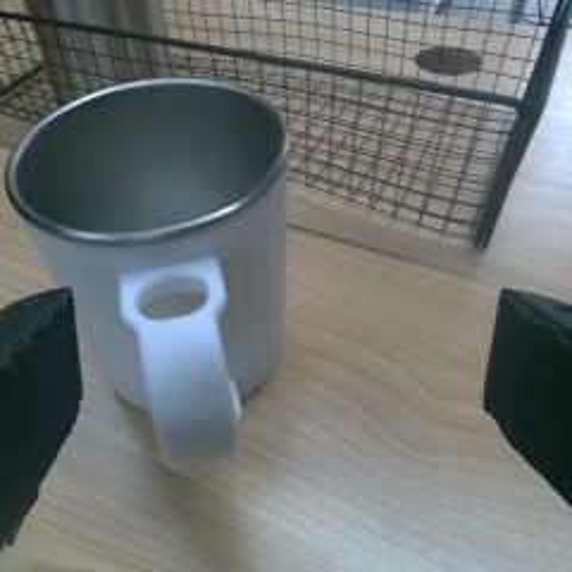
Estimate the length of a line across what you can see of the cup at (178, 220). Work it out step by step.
Real size: about 12.4 cm
Edges: (107, 88), (265, 379)
Apparent size = sqrt((265 - 107)^2 + (379 - 88)^2) = 331 px
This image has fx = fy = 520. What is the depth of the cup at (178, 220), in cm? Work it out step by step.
Distance = focal length * real size / apparent size = 520 * 12.4 / 331 = 19.5 cm
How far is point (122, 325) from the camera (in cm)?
15.7
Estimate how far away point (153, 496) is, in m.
0.19
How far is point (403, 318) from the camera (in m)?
0.23
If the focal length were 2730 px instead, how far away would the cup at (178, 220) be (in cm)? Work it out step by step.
Distance = focal length * real size / apparent size = 2730 * 12.4 / 331 = 102.3 cm
